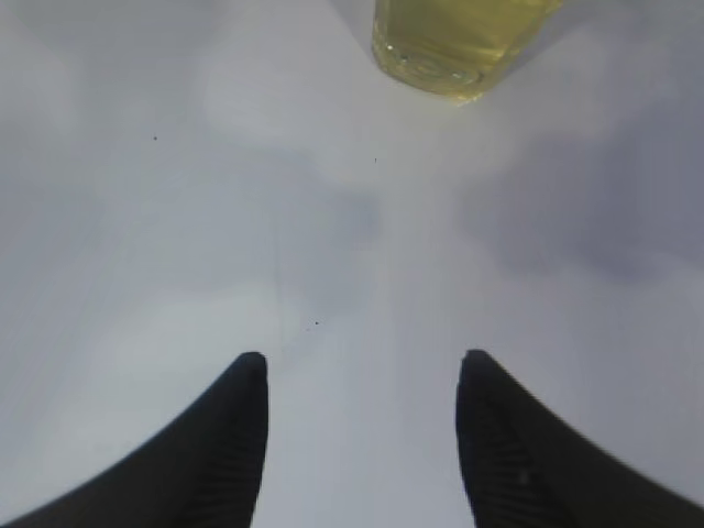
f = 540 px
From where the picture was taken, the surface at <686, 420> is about twenty-five centimetres away.
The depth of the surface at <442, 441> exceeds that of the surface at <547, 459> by eighteen centimetres.
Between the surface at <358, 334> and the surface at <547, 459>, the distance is eighteen centimetres.
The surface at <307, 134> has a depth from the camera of twenty-six centimetres.
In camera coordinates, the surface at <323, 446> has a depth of twenty-five centimetres.
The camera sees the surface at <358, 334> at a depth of twenty-five centimetres.
